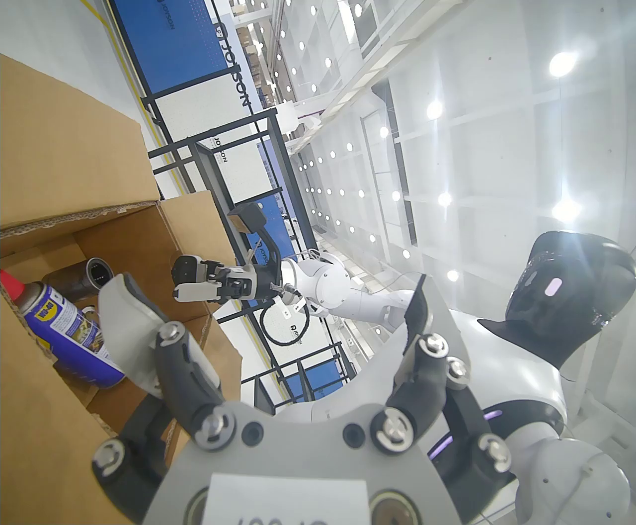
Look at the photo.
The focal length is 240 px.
Query: What's the distance to point column 510, row 140 from the camera position, in m? Number only.
Result: 3.55
Query: Now find how far point column 244, row 95 is from the can at column 64, row 329. In m, please. Number only.
Result: 3.16
Query: dist point column 196, row 227 to point column 290, row 292, in m? Number only.
Result: 0.23
